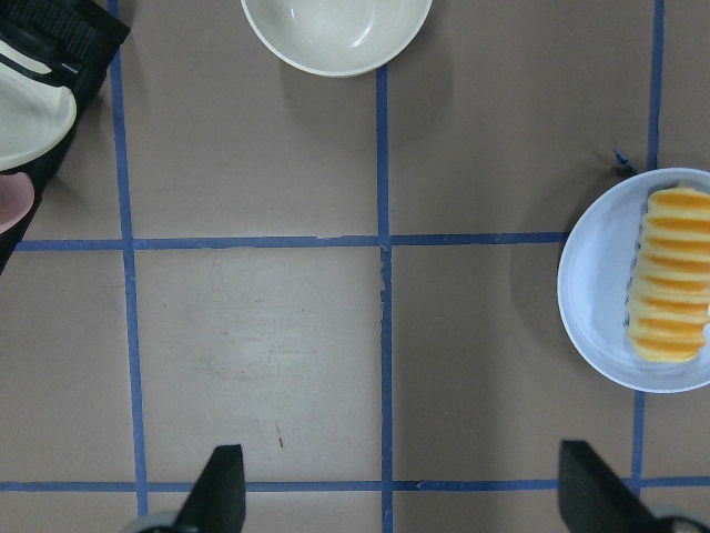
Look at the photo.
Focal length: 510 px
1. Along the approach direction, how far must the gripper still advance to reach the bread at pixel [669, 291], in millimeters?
277 mm ahead.
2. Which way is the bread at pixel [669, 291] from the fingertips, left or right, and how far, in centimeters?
From here, 24.8 cm right.
